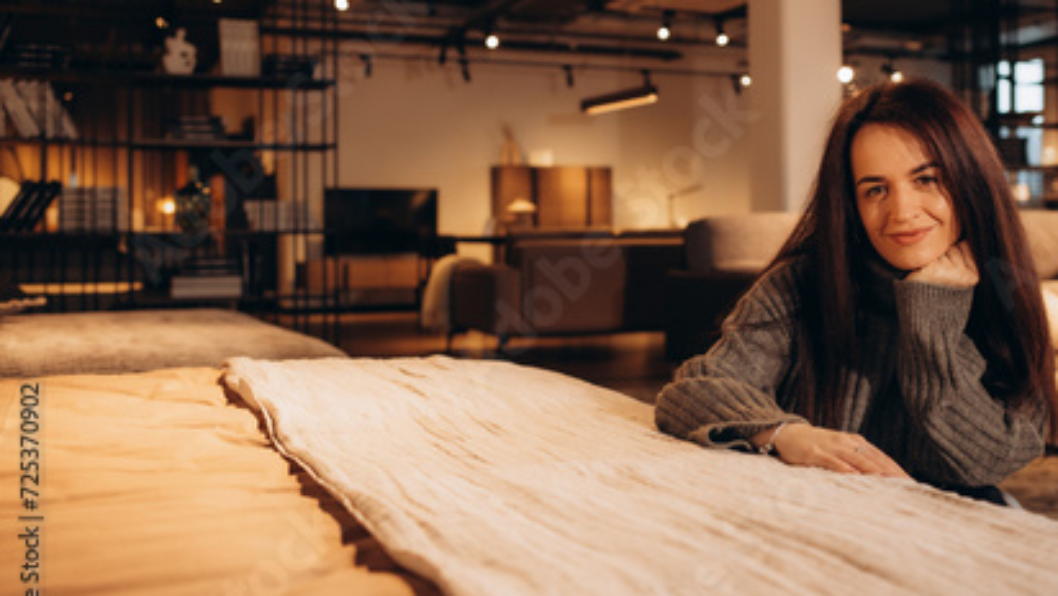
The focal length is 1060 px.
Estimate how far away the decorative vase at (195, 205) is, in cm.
556.2
